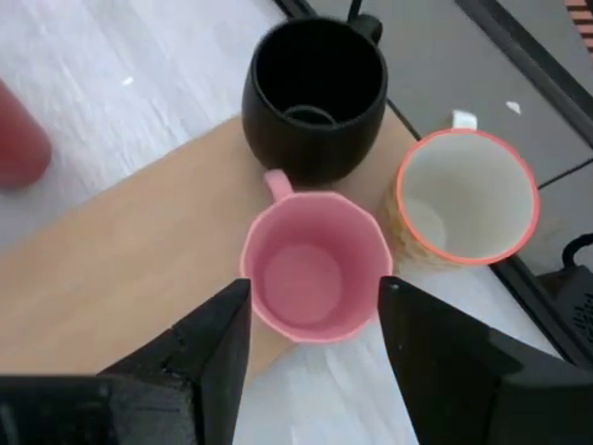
### Between the surface at (505, 245) and the pink mug at (318, 275), which is further from where the shot was taken?
A. the surface at (505, 245) B. the pink mug at (318, 275)
B. the pink mug at (318, 275)

### Is the surface at (187, 178) more distant from the camera than 800 mm?
A. Yes B. No
B. No

### What distance is there between the surface at (187, 178) and the pink mug at (318, 275)?
A. 96 mm B. 66 mm C. 45 mm D. 139 mm
D. 139 mm

### ok so the surface at (5, 255) and the surface at (567, 247), which one is further away from the camera in this shot
A. the surface at (567, 247) B. the surface at (5, 255)
A. the surface at (567, 247)

### What distance is the surface at (370, 286) from the camera at?
A. 255 mm B. 180 mm C. 127 mm
A. 255 mm

